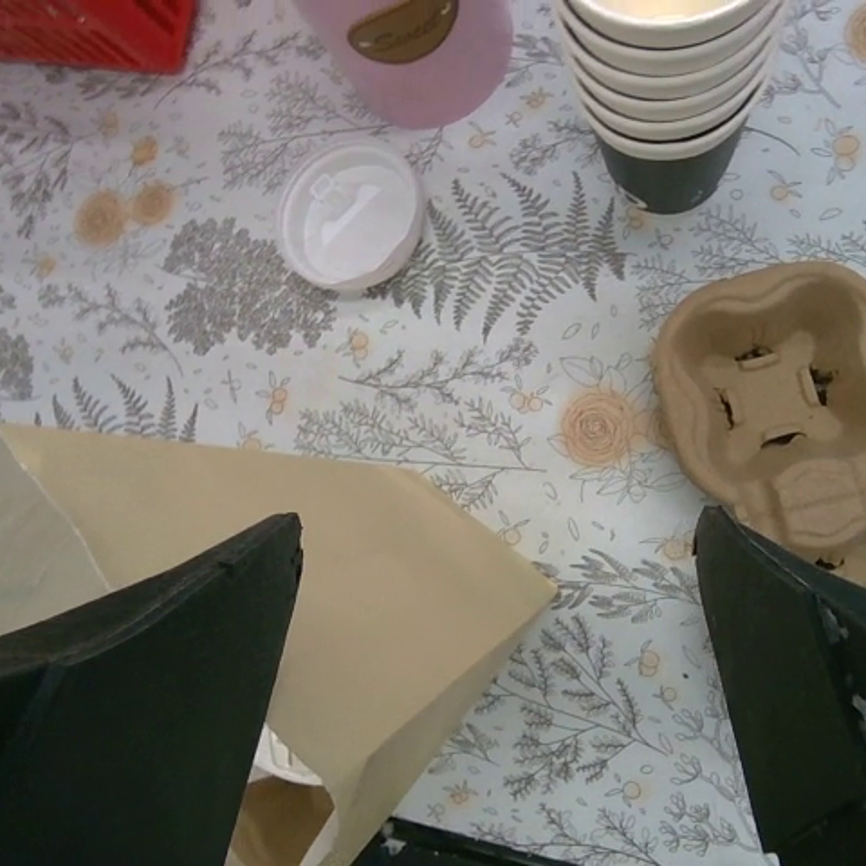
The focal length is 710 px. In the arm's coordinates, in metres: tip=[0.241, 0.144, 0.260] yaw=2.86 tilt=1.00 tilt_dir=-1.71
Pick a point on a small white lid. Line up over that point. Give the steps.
Small white lid: pixel (349, 233)
Where the gripper would land: (605, 527)
Offset right in the picture ~ -0.147 m
Offset up in the picture ~ 0.175 m
Picture right, in the arm's axes = (cos(yaw), sin(yaw)) = (cos(2.86), sin(2.86)) = (-0.961, 0.278)
Picture up, in the arm's axes = (-sin(yaw), cos(yaw)) = (-0.278, -0.961)
Move = offset right * picture right + offset up * picture up = -0.147 * (-0.961, 0.278) + 0.175 * (-0.278, -0.961) = (0.093, -0.209) m
New position = tip + move = (0.241, 0.144) + (0.093, -0.209) = (0.334, -0.065) m
Length of the move = sqrt(0.093**2 + (-0.209)**2) = 0.229 m
Lined up before moving (within 0.02 m)? 0.229 >= 0.02, so no
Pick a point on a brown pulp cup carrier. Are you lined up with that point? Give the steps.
Brown pulp cup carrier: pixel (785, 383)
Where the gripper would land: (605, 527)
Offset right in the picture ~ 0.093 m
Offset up in the picture ~ 0.071 m
Picture right, in the arm's axes = (cos(yaw), sin(yaw)) = (cos(2.86), sin(2.86)) = (-0.961, 0.278)
Picture up, in the arm's axes = (-sin(yaw), cos(yaw)) = (-0.278, -0.961)
Move = offset right * picture right + offset up * picture up = 0.093 * (-0.961, 0.278) + 0.071 * (-0.278, -0.961) = (-0.109, -0.042) m
New position = tip + move = (0.241, 0.144) + (-0.109, -0.042) = (0.132, 0.102) m
Length of the move = sqrt((-0.109)**2 + (-0.042)**2) = 0.117 m
Lined up (within 0.02 m)? 0.117 >= 0.02, so no
